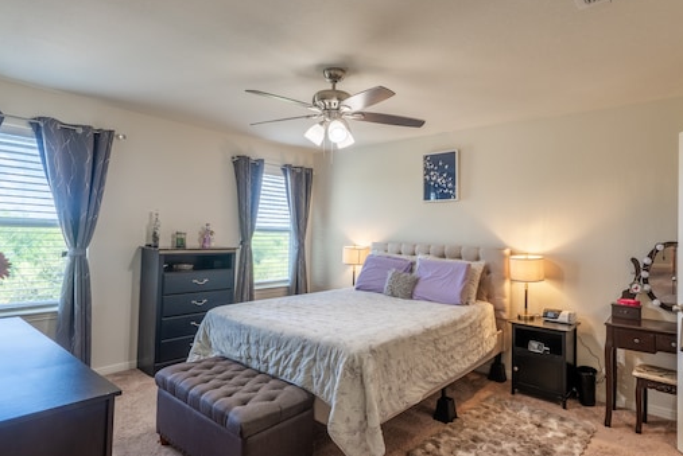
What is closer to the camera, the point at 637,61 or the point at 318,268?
the point at 637,61

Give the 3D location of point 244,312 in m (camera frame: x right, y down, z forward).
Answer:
(-0.72, 0.64, 3.04)

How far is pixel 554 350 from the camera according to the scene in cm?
328

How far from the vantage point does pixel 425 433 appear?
9.09ft

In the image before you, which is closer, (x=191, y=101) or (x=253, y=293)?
(x=191, y=101)

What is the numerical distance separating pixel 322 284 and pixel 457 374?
2937 millimetres

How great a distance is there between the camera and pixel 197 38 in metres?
2.46

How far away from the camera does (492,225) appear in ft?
13.3

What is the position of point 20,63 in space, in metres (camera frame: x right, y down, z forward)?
(-2.30, -1.19, 3.00)

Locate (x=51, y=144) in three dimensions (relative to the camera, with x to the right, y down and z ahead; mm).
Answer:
(-2443, -708, 3515)

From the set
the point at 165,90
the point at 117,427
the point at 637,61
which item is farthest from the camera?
the point at 165,90

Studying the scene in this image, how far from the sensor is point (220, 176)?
4752mm

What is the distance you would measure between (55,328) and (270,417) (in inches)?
101

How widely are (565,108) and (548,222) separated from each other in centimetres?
106

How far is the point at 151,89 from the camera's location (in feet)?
11.1

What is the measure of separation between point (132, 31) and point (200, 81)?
0.76 meters

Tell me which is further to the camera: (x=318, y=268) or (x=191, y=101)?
(x=318, y=268)

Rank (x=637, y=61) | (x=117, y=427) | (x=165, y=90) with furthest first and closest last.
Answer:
(x=165, y=90) → (x=117, y=427) → (x=637, y=61)

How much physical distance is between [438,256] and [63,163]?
363cm

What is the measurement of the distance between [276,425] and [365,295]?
6.41 feet

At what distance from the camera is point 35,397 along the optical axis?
132 centimetres

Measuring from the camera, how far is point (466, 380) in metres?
3.82

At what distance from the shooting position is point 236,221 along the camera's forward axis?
490 centimetres
